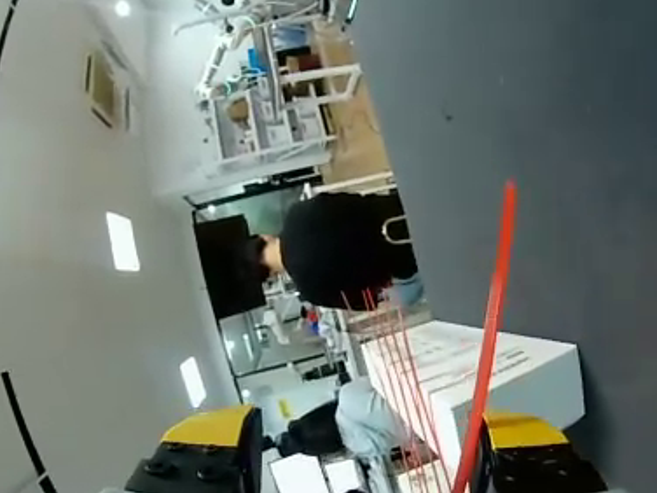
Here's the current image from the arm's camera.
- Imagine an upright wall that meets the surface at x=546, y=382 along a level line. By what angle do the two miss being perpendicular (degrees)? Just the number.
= 89
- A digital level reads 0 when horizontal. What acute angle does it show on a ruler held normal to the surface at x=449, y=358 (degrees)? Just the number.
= 1
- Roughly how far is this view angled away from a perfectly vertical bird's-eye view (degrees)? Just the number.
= 82
